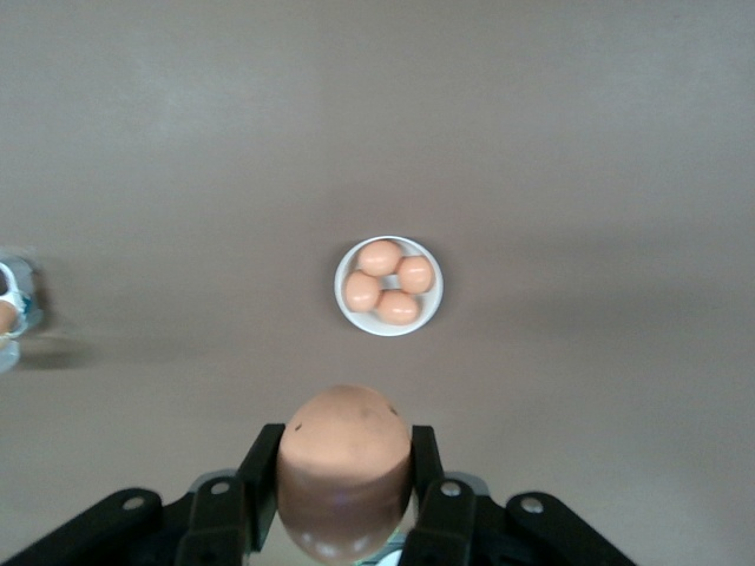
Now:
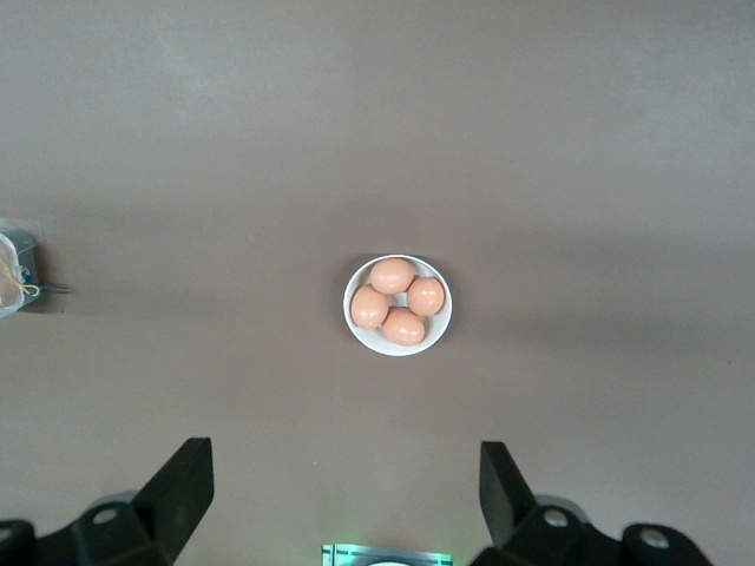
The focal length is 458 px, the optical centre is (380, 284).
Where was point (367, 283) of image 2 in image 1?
[357, 269]
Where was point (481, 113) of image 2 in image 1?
[447, 93]
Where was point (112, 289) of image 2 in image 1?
[111, 304]
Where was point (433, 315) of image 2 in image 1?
[424, 293]
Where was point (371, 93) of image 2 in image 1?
[340, 86]
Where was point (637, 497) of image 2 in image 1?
[646, 452]
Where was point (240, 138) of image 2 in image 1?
[219, 143]
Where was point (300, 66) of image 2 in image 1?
[269, 67]
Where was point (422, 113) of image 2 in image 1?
[391, 99]
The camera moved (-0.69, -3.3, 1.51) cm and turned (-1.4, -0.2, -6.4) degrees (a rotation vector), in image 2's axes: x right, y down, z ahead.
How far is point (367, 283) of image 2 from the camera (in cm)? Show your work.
Same point in image 1: (357, 269)
Lens distortion: small
Without the rotation = (357, 269) rotated by (1.4, 0.2, 6.4) degrees = (361, 255)
Shift in y = 255 - 283 = -28 px
Pixels from centre = 255 - 284 = -29 px
Depth = (focal length · move down - pixels from centre · move ahead) / shift = (458 · (-3.3) - (-29) · 1.51) / (-28) = (-1511.4 - (-43.79)) / (-28) = -1467.61 / (-28) = 52.4 cm
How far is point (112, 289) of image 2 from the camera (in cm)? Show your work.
Same point in image 1: (111, 304)
Lens distortion: small
Without the rotation = (111, 304) rotated by (1.4, 0.2, 6.4) degrees = (113, 263)
Shift in y = 263 - 289 = -26 px
Pixels from centre = 263 - 284 = -21 px
Depth = (focal length · move down - pixels from centre · move ahead) / shift = (458 · (-3.3) - (-21) · 1.51) / (-26) = (-1511.4 - (-31.71)) / (-26) = -1479.69 / (-26) = 56.9 cm
